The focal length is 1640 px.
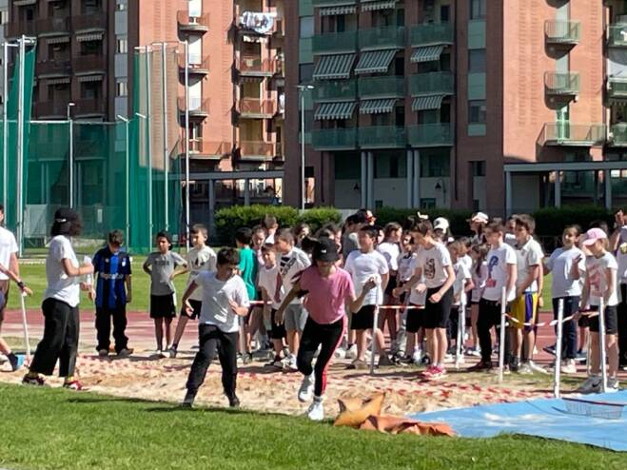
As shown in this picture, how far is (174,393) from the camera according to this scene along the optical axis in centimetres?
1913

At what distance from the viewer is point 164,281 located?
24.3 metres

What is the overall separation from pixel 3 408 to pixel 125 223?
44149 mm

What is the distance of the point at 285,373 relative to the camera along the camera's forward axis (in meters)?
21.2

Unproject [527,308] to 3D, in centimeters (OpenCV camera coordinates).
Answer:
(283, 97, 2161)

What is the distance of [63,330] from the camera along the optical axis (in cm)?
1849

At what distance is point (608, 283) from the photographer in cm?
1858

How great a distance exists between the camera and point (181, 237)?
72030 millimetres

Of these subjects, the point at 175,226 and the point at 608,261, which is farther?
the point at 175,226

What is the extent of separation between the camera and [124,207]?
61.0 m

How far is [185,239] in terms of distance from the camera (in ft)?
237

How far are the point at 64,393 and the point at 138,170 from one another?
1665 inches

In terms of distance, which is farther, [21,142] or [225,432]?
[21,142]

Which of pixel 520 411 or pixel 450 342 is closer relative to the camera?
pixel 520 411

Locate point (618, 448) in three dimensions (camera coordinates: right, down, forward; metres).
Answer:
(2.58, 1.81, 13.82)

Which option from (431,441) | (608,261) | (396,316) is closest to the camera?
(431,441)

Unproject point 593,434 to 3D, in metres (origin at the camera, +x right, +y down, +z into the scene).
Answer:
(2.51, 1.79, 14.67)

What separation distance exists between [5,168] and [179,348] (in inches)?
1327

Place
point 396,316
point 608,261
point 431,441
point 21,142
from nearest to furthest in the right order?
point 431,441 < point 608,261 < point 396,316 < point 21,142

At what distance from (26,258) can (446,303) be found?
40853 mm

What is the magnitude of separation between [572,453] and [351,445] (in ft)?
6.16

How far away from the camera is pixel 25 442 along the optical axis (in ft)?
47.7

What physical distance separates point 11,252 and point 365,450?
8.14 m
